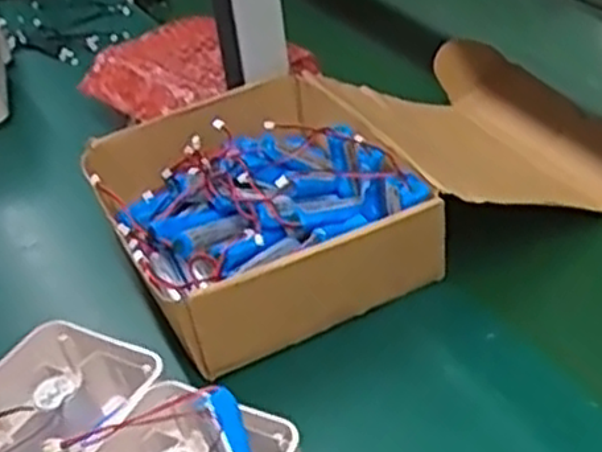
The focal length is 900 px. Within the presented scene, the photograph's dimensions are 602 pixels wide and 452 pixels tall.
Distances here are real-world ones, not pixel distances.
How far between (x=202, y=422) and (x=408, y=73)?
38.48 inches

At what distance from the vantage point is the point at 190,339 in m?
0.524

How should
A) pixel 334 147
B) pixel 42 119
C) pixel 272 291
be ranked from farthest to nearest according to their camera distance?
pixel 42 119 > pixel 334 147 > pixel 272 291

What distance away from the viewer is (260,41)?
69.8cm

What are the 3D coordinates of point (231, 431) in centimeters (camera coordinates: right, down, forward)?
(-3.4, 10.2, 44.6)

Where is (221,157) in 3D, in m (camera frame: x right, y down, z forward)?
(-0.056, -0.048, 0.649)

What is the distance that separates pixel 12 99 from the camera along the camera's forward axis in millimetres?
882

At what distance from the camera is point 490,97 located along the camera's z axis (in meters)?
0.775

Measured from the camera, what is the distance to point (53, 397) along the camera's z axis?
0.507 metres

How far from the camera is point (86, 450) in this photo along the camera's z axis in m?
0.450

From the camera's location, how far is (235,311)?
0.521 metres

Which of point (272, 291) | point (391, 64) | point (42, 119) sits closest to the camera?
point (272, 291)

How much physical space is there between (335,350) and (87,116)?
0.395m

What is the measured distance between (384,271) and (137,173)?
0.224 m

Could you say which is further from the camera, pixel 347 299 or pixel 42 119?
pixel 42 119

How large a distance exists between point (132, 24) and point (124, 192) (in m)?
0.414

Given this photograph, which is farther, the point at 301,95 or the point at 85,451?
the point at 301,95

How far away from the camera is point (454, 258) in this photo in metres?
0.577

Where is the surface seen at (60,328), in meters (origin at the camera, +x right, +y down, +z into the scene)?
(-0.143, 0.061, 0.545)

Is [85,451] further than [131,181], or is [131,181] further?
[131,181]

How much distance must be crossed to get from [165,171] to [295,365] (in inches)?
7.83

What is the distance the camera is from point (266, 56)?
0.705m

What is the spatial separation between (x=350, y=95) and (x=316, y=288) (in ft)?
0.747
